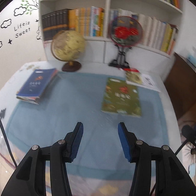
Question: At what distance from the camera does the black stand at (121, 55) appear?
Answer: Maybe 21 in.

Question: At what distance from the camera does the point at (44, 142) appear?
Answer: Maybe 11 in.

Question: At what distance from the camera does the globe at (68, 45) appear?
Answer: Maybe 15 in.

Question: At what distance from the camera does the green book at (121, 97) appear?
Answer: Maybe 16 in.

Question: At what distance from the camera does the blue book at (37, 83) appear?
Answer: Maybe 16 in.

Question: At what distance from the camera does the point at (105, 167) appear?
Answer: Maybe 9 in.

